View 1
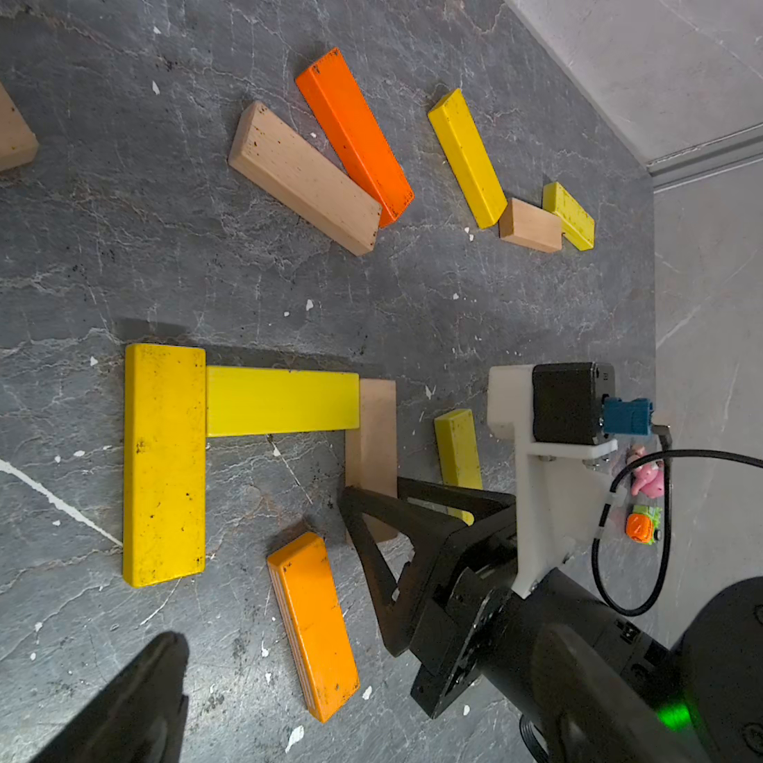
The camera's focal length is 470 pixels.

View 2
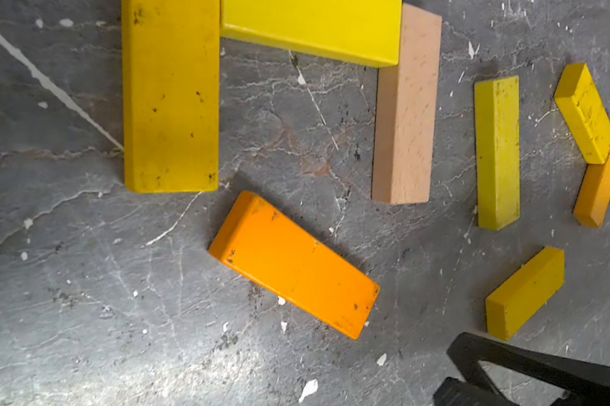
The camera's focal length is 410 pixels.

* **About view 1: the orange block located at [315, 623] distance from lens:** 23.7 cm
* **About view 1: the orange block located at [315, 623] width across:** 3.1 cm
